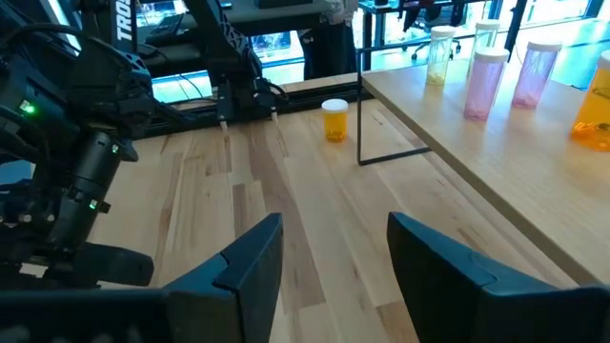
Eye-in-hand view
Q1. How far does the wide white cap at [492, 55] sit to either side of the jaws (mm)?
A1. 141 mm right

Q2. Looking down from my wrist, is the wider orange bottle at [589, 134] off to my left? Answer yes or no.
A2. no

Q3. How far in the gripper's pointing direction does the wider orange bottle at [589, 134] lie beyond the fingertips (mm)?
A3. 144 mm

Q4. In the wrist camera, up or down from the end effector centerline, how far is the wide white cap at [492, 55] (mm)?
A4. 57 mm up

